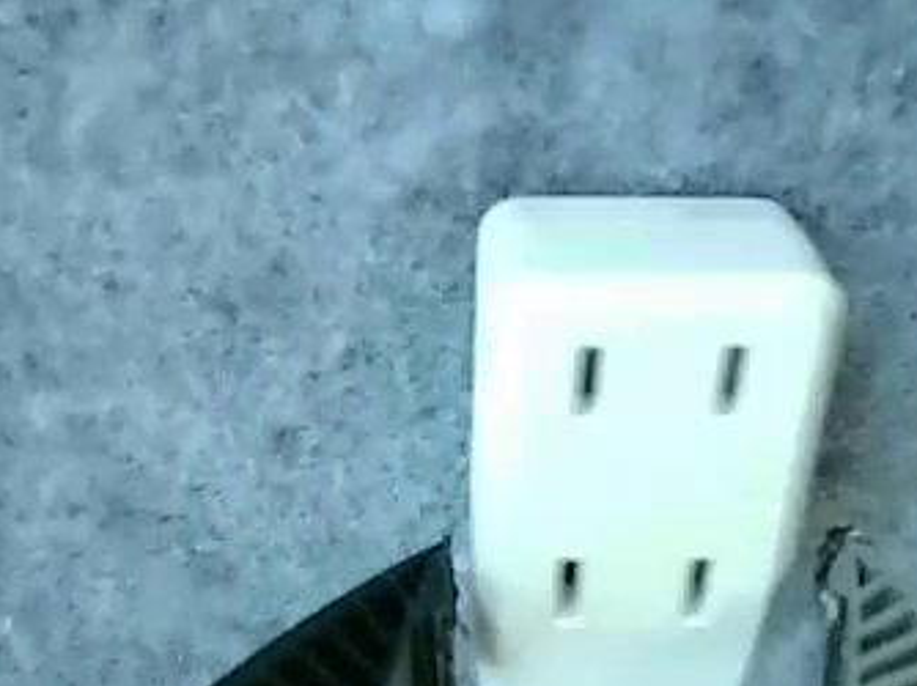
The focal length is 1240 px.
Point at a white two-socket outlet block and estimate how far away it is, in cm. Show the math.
Pixel: (657, 333)
Edge pixels: (470, 458), (810, 470)
Size in pixels = √((810 - 470)² + (470 - 458)²) = 340 px
Real size ≈ 3.0 cm
Depth = focal length · real size / size in pixels = 1240 · 3.0 / 340 = 10.9 cm
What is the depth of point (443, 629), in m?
0.120
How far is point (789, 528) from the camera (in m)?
0.113
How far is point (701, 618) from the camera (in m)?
0.119
